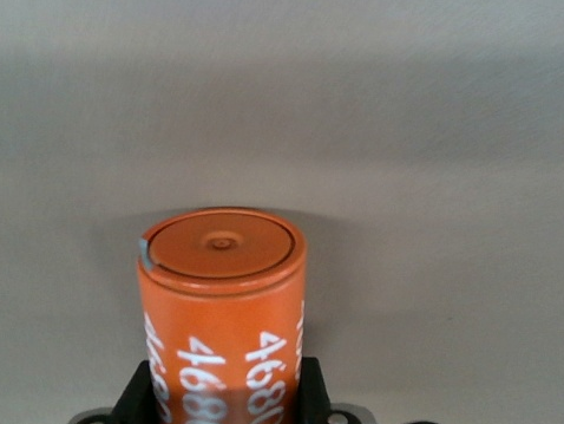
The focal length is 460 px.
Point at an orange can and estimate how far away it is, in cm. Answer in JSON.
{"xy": [220, 269], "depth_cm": 11.0}
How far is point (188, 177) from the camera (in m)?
0.138
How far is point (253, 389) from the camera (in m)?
0.116
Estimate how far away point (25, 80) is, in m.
0.126
